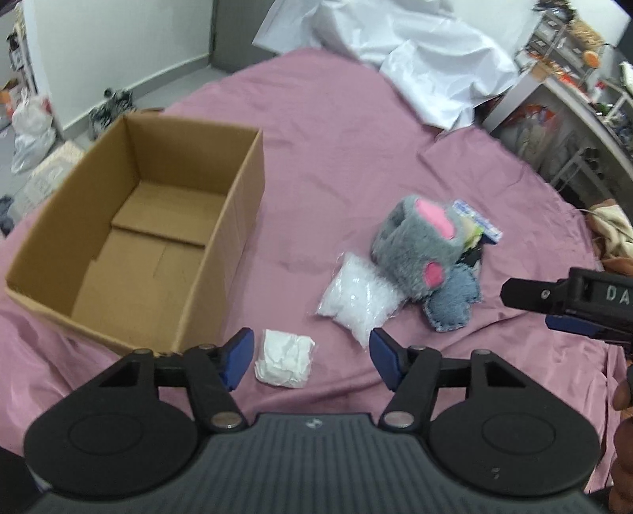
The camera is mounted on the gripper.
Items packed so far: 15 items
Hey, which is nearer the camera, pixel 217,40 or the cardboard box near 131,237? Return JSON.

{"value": "cardboard box near 131,237"}

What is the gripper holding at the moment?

Nothing

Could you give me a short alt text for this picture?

A black gripper with blue tips faces a pink-covered bed holding an open cardboard box, a grey and pink plush item and small white packets.

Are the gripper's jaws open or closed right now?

The gripper is open, with its two blue-tipped jaws spread apart.

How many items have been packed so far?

So far, 15 items have been packed.

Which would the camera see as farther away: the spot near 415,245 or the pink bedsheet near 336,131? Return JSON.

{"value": "pink bedsheet"}

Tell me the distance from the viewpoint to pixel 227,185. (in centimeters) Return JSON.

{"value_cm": 28.5}

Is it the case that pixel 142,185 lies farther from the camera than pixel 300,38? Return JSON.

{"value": false}

